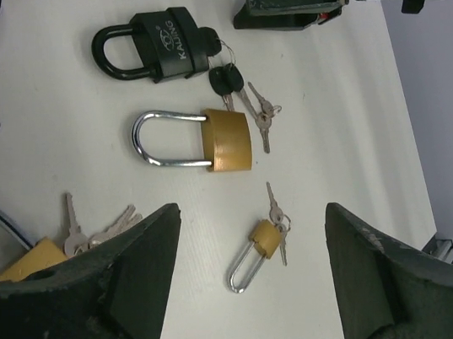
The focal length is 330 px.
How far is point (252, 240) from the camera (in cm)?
31.4
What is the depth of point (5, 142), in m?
0.19
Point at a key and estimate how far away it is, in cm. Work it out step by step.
Location: (216, 75)
Opposite edges: (213, 68), (231, 111)
Size in the image = √((231 − 213)² + (111 − 68)²) = 47 px
Actual size ≈ 4.4 cm
Depth = focal length × actual size / size in the image = 330 × 4.4 / 47 = 30.9 cm
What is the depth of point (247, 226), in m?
0.32
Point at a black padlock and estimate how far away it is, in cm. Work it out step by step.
Location: (175, 49)
Opposite edges: (151, 13), (161, 80)
Size in the image = √((161 − 151)² + (80 − 13)²) = 68 px
Actual size ≈ 5.2 cm
Depth = focal length × actual size / size in the image = 330 × 5.2 / 68 = 25.2 cm
